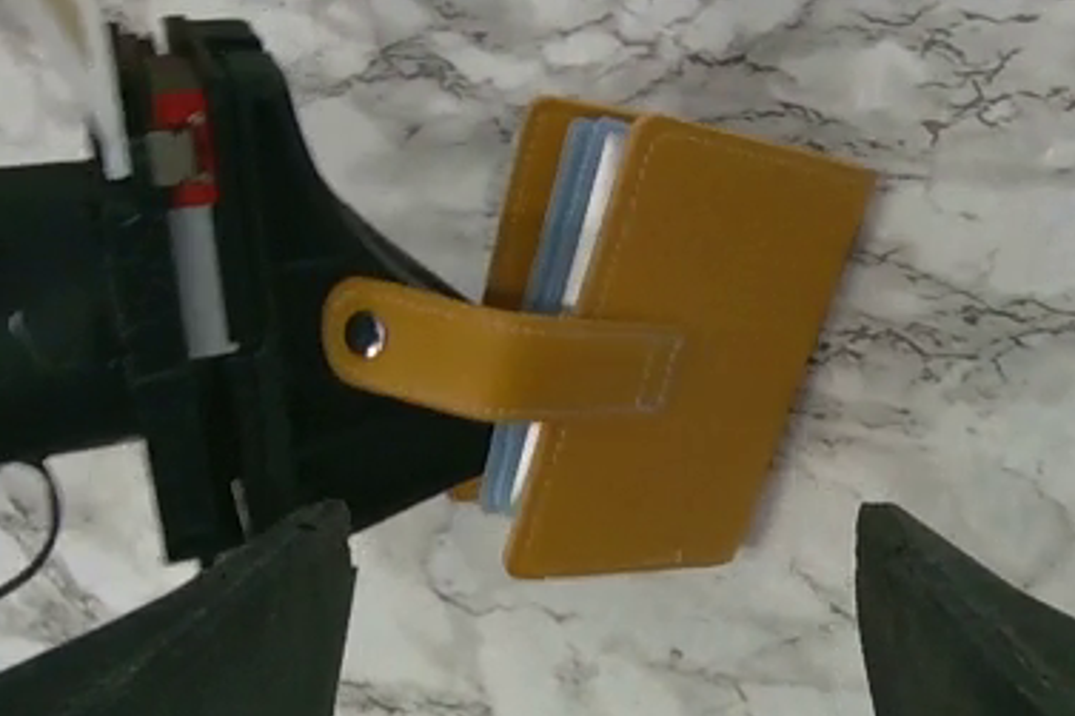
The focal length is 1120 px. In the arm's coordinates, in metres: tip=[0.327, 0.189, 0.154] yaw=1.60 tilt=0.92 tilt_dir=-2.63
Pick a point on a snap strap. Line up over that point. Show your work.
Snap strap: pixel (508, 360)
Going straight down, the gripper lands at: (924, 417)
Error right in the picture ≈ -0.051 m
Error up in the picture ≈ 0.017 m
Picture right, in the arm's axes = (cos(yaw), sin(yaw)) = (cos(1.60), sin(1.60)) = (-0.029, 1.000)
Picture up, in the arm's axes = (-sin(yaw), cos(yaw)) = (-1.000, -0.029)
Move = error right × picture right + error up × picture up = -0.051 × (-0.029, 1.000) + 0.017 × (-1.000, -0.029) = (-0.016, -0.051) m
Goal = tip + move = (0.327, 0.189) + (-0.016, -0.051) = (0.311, 0.138) m
Distance to move = √((-0.016)² + (-0.051)²) = 0.053 m
Already lined up (within 0.02 m)? 0.053 ≥ 0.02, so no
